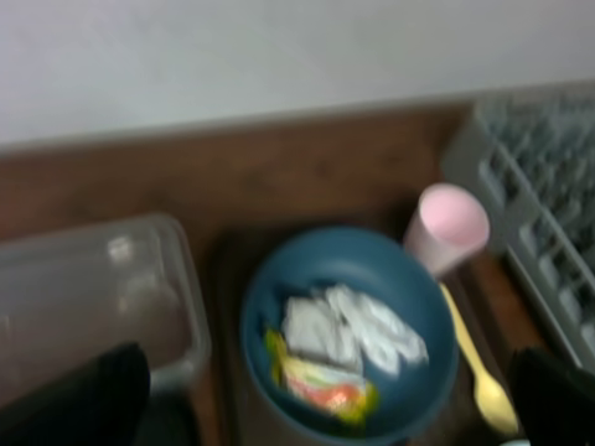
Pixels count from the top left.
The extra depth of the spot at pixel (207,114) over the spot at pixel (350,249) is 10 cm.
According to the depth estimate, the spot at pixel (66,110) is 47 cm from the camera.
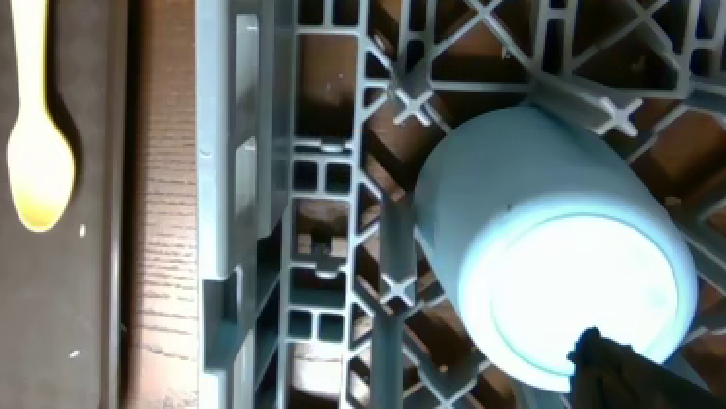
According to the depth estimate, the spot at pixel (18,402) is 31 cm from the camera.
